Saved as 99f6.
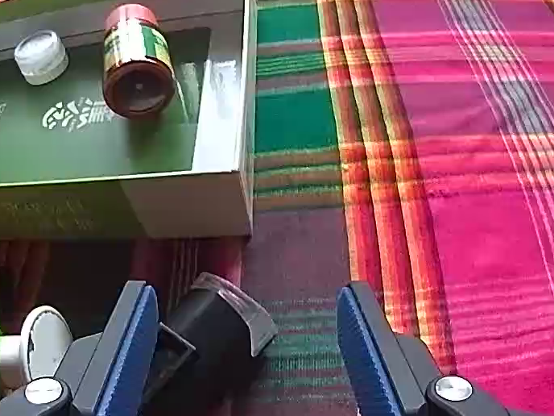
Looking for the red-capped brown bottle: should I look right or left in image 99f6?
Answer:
Left.
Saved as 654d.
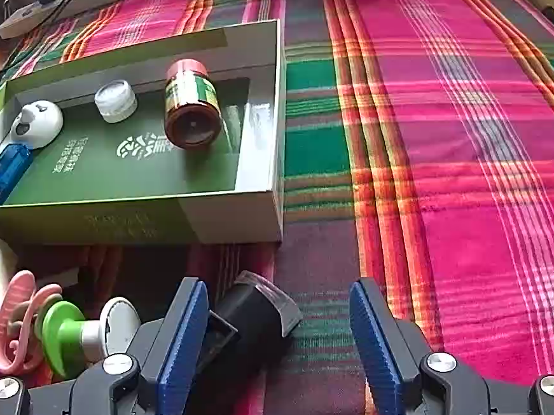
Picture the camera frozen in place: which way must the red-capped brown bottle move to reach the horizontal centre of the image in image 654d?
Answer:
Right.
